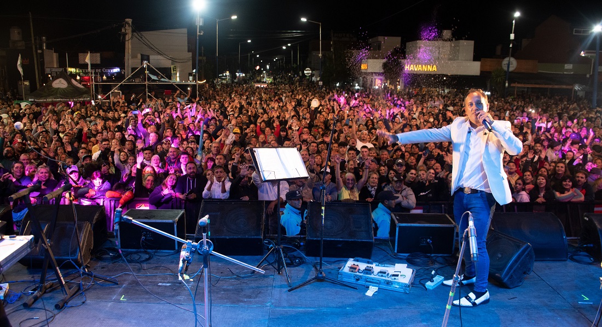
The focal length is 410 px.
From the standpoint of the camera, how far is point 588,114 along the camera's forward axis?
14.3m

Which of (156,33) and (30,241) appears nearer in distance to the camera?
(30,241)

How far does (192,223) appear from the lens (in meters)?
5.93

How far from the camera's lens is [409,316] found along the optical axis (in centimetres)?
376

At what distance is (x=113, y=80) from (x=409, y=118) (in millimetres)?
20330

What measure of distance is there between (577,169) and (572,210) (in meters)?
1.49

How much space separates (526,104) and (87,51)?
4187cm

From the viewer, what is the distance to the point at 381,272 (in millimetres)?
4488

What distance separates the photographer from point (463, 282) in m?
4.23

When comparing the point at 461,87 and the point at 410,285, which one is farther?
the point at 461,87

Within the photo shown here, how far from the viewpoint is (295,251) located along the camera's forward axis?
5336 millimetres

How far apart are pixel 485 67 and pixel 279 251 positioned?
135 feet

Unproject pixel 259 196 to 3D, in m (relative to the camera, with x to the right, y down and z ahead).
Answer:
(-0.64, 0.50, 6.22)

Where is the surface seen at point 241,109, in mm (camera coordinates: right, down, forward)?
(-2324, -2110, 16016)

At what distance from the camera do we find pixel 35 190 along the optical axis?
3.72m

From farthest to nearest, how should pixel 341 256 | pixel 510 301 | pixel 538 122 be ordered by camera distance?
pixel 538 122, pixel 341 256, pixel 510 301

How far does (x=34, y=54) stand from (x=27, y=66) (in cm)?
1456

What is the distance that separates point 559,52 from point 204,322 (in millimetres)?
49827

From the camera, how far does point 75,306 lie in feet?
12.7

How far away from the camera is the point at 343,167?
23.6 feet

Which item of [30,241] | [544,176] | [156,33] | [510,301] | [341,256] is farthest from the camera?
[156,33]

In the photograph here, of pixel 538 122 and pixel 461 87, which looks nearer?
pixel 538 122

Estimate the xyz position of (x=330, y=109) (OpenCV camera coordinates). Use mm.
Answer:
(1079, -2007, 15086)
